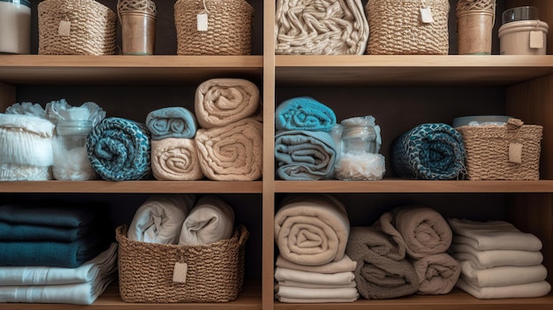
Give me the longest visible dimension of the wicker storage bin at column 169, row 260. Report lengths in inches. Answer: Roughly 13.3 in.
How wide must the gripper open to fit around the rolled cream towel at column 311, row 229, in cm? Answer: Roughly 20.3 cm.
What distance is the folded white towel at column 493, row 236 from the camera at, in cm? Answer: Roughly 156.9 cm.
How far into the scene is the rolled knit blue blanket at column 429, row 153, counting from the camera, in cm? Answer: Roughly 154.5 cm.
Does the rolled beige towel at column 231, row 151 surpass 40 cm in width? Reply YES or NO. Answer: NO.
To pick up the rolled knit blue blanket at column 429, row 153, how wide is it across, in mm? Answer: Roughly 202 mm.
